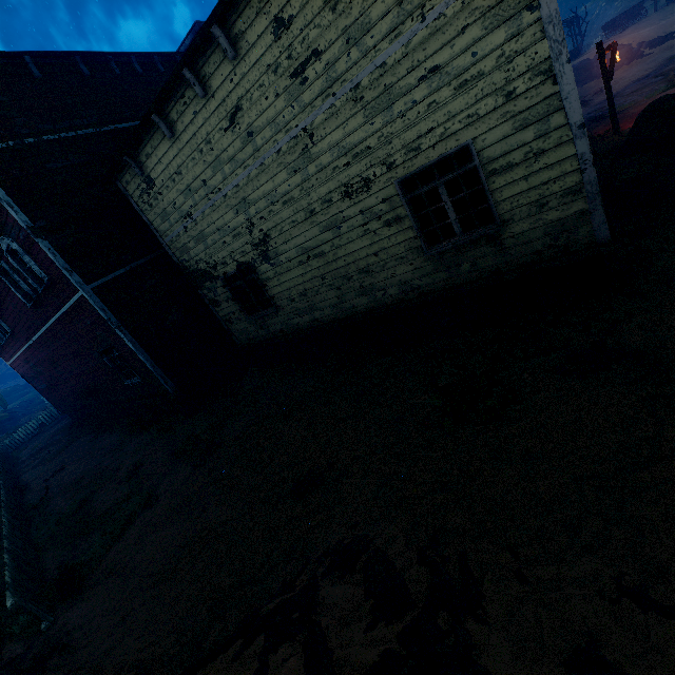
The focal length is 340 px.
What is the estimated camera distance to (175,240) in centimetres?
989

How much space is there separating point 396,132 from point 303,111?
1.82 m

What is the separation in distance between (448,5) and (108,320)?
1076cm

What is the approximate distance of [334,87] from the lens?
571 cm

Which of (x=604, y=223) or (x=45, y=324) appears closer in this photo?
(x=604, y=223)

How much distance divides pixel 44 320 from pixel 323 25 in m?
13.6

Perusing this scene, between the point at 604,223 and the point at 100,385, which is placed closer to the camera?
the point at 604,223

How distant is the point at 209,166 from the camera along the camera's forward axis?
7816 millimetres

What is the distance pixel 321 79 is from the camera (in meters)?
5.74

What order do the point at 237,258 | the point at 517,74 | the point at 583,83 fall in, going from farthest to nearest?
the point at 583,83 → the point at 237,258 → the point at 517,74

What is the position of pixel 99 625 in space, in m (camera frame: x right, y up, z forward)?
(-3.83, -4.65, 5.44)

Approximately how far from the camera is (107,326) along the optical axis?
34.1 feet

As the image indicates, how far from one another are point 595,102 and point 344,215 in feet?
84.7

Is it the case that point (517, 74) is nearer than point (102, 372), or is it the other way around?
point (517, 74)

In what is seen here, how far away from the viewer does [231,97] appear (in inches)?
261

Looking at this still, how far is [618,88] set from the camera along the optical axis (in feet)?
72.7

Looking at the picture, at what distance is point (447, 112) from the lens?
5211 millimetres

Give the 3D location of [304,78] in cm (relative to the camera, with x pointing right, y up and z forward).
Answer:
(-58, 449, 585)

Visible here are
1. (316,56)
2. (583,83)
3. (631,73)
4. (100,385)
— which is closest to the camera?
(316,56)

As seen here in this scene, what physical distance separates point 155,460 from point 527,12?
12.4 m

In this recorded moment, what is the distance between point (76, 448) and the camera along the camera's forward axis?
1599cm

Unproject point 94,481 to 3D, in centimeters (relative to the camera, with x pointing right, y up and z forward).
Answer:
(-798, -473, 1108)

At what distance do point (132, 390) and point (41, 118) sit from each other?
8.90 metres
